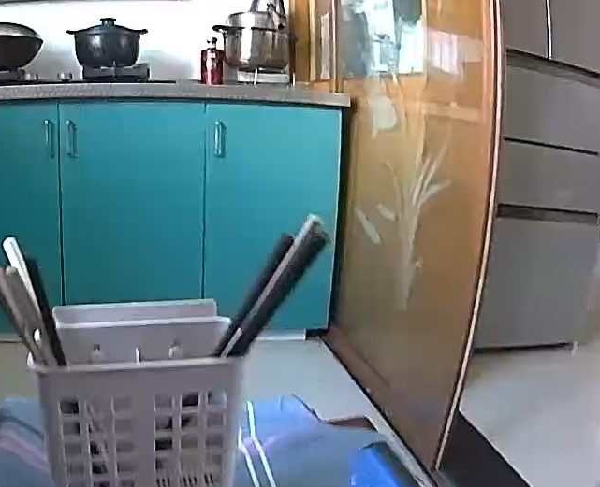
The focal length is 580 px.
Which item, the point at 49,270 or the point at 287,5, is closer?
the point at 49,270

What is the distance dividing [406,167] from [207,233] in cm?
65.0

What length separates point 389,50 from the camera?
61.28 inches

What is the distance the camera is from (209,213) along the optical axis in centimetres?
174.7

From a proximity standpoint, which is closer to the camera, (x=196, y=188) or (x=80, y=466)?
(x=80, y=466)

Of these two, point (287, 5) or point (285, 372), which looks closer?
point (285, 372)

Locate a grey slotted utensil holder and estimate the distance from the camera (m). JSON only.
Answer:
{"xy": [145, 446], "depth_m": 0.360}

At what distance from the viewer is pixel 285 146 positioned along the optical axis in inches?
69.87

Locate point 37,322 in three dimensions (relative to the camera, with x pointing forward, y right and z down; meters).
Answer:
(0.339, -0.166, 0.051)

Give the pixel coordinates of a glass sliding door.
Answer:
(409, 106)

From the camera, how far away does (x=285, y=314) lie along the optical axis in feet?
6.311

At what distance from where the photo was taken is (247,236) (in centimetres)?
180.3

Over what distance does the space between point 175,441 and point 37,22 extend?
6.526 ft

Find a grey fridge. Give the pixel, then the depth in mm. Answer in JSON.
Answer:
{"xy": [551, 106], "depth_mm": 1846}

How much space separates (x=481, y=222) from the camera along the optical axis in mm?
1163

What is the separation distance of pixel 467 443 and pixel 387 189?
0.714 m

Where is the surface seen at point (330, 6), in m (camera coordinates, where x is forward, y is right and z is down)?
(1.959, 0.156, -0.842)

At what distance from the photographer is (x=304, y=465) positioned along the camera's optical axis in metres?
0.491

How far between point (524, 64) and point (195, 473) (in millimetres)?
1813

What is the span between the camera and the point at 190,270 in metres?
1.769
